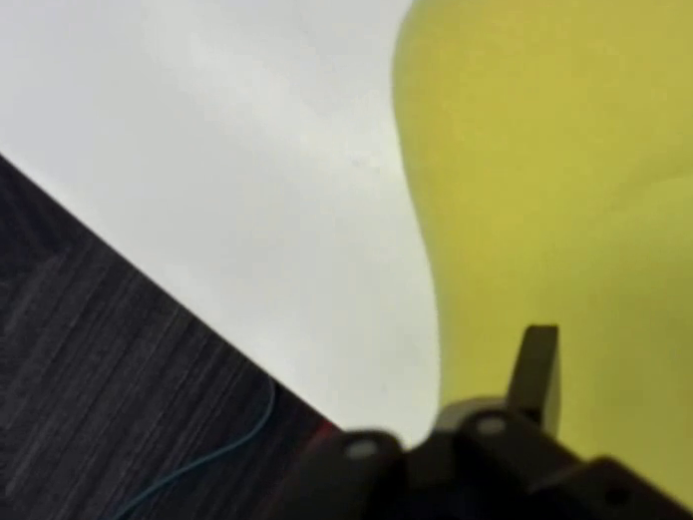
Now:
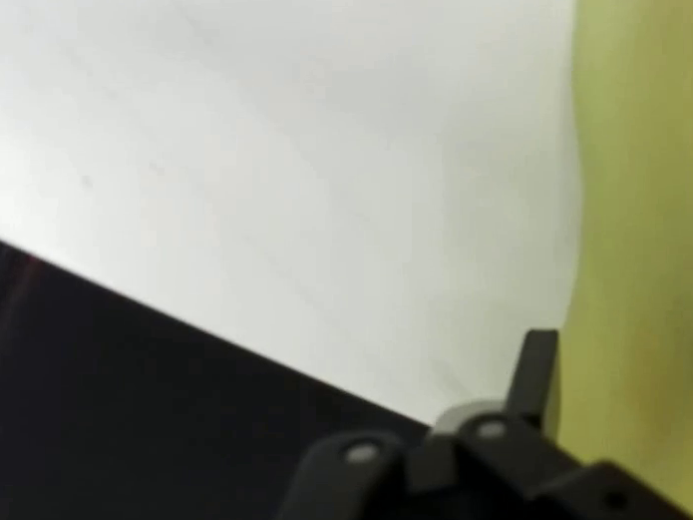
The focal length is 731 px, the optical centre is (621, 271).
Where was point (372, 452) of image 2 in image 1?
on the gripper
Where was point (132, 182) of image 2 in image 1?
[407, 386]
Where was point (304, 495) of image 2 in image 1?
on the gripper
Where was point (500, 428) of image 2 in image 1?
on the gripper
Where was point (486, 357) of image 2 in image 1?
out of view
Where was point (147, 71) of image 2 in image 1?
[428, 321]
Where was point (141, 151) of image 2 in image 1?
[416, 367]
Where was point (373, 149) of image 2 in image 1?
hidden
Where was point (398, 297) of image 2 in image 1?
hidden
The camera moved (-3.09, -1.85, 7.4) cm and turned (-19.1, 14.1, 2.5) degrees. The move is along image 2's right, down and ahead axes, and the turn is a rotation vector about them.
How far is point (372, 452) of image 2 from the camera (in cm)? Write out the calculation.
Same point in image 1: it moves with the camera, so can't triangulate
Depth by eye ~ 10.7 cm
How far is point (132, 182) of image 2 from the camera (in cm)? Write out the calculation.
Same point in image 1: (407, 386)
Lens distortion: small
Corrected for the turn = (407, 386) rotated by (19.1, -14.1, -2.5) degrees = (190, 153)
Parallax in x = 190 - 132 = 58 px
Pixels from centre = 190 - 621 = -431 px
Depth = (focal length * move right - pixels from centre * move ahead) / parallax = (731 * (-3.09) - (-431) * 7.4) / 58 = (-2258.79 - (-3189.4)) / 58 = 930.61 / 58 = 16.0 cm
